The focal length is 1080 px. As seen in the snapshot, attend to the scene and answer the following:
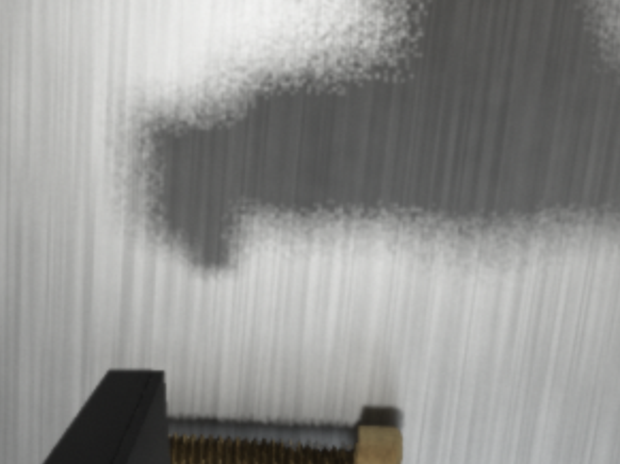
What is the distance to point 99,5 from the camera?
0.590 ft

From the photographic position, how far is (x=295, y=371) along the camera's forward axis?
200mm

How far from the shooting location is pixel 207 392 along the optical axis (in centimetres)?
20.3

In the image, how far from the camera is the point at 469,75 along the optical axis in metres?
0.18

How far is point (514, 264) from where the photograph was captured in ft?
0.63

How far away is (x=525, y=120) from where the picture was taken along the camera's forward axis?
0.18m

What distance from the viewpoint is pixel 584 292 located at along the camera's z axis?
192mm
